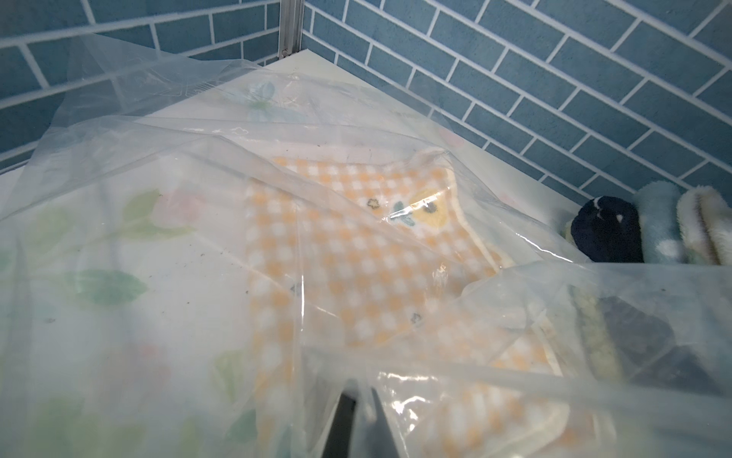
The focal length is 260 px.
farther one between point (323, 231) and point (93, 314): point (323, 231)
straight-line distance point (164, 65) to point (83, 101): 10.1 centimeters
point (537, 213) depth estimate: 39.5 centimeters
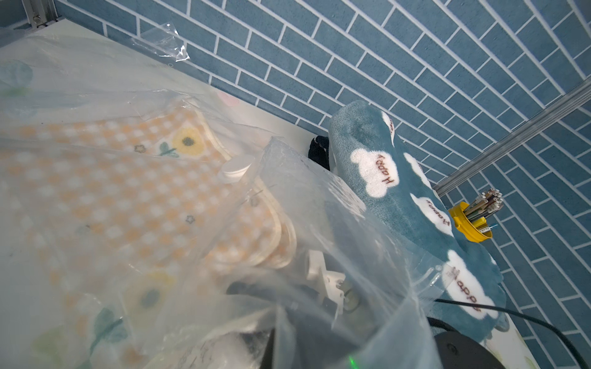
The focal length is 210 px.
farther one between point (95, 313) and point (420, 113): point (420, 113)
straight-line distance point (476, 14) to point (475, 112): 25.1 centimeters
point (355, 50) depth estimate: 46.5 centimeters
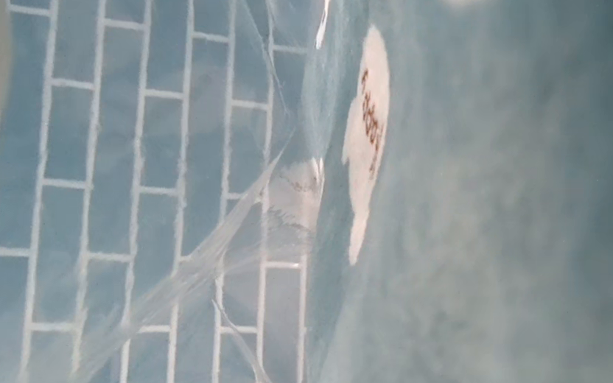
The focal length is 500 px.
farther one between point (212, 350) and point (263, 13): point (263, 13)
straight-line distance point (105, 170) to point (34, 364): 18.0 centimeters
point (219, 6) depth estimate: 57.3 centimeters
